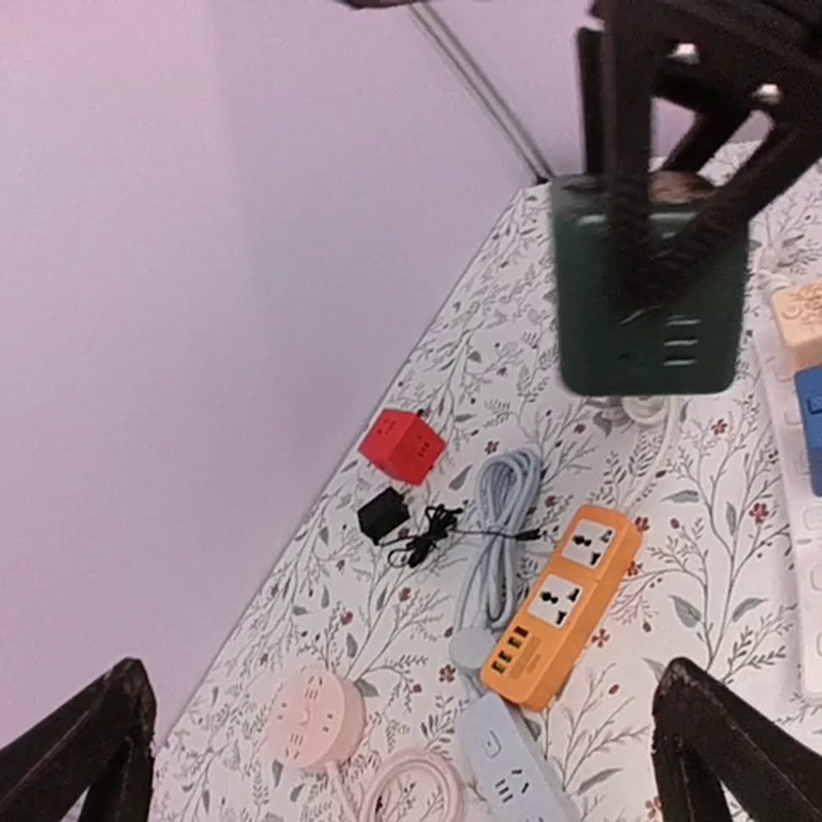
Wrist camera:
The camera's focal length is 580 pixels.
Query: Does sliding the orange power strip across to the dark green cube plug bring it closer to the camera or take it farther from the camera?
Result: Closer
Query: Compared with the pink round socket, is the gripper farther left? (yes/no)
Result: No
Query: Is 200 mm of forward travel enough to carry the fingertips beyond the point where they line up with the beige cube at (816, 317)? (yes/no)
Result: No
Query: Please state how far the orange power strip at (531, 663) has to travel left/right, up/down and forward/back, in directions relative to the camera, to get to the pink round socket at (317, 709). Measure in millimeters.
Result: Left: 167 mm / down: 91 mm / forward: 94 mm
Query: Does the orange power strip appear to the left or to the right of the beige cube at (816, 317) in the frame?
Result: Left
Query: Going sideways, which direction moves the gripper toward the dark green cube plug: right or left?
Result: Right
